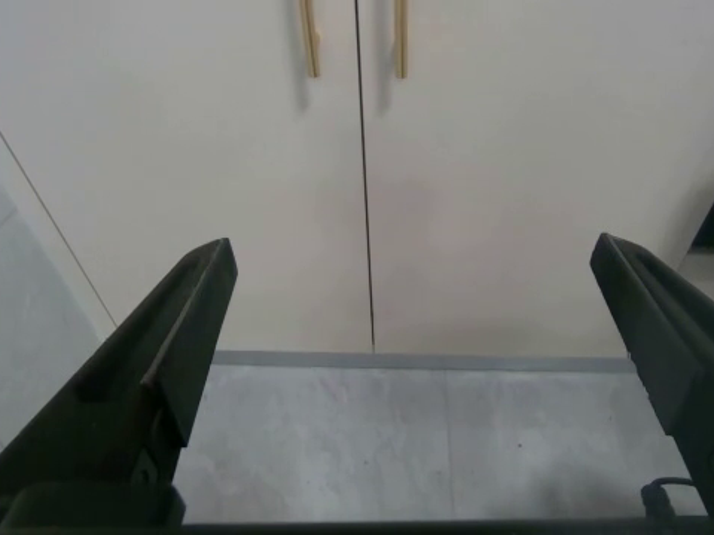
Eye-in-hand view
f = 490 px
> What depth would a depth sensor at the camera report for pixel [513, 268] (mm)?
Roughly 615mm
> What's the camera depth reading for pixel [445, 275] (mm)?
Roughly 630mm
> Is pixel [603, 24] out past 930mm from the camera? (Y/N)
N
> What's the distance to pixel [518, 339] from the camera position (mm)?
Roughly 707mm
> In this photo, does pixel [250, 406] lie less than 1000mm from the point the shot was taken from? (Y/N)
Y
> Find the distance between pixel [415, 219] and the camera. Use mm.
Roughly 573mm
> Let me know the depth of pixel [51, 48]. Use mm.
Roughly 472mm
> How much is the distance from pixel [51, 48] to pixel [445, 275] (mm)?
Roughly 488mm
